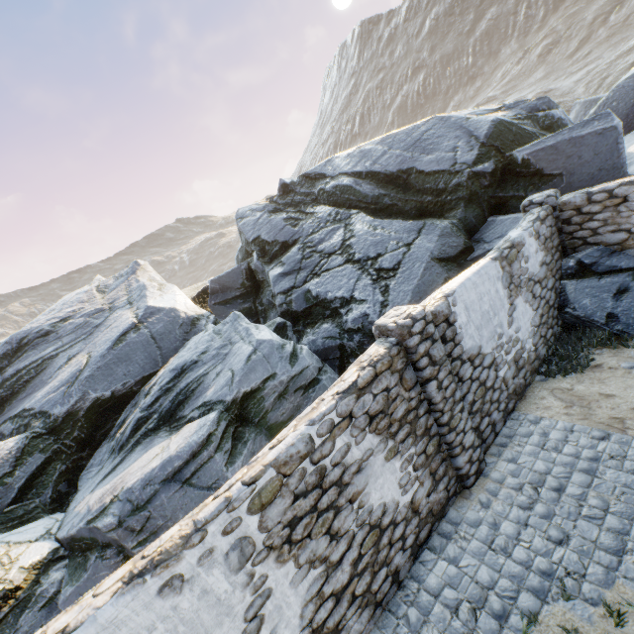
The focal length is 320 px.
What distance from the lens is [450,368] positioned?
5.11 m

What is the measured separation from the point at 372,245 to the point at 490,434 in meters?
6.20

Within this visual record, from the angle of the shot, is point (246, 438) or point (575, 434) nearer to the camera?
point (575, 434)

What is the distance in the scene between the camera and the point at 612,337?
267 inches

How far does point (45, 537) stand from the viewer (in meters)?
7.17

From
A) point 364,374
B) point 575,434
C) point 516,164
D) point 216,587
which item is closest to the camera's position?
point 216,587

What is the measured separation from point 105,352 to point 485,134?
1467 centimetres

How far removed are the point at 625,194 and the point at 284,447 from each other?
8634 millimetres

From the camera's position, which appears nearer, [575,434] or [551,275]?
[575,434]

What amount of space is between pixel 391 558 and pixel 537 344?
544cm

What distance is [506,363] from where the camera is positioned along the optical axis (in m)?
6.33

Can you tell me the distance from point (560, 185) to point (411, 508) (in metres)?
9.85

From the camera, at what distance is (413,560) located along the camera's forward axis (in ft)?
15.6

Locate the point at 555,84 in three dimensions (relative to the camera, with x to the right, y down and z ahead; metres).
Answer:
(26.75, -26.08, 35.59)

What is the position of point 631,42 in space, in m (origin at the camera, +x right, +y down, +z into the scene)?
(30.03, -26.25, 30.27)

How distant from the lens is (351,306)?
912 centimetres

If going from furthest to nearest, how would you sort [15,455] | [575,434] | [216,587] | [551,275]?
[15,455]
[551,275]
[575,434]
[216,587]

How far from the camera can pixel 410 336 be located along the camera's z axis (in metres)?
4.59

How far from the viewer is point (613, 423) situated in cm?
531

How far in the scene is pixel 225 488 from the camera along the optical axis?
3.44 meters

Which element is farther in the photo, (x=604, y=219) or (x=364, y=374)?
(x=604, y=219)

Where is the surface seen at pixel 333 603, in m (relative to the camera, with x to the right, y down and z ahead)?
(0.20, 3.53, 3.90)

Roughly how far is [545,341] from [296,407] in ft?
20.1
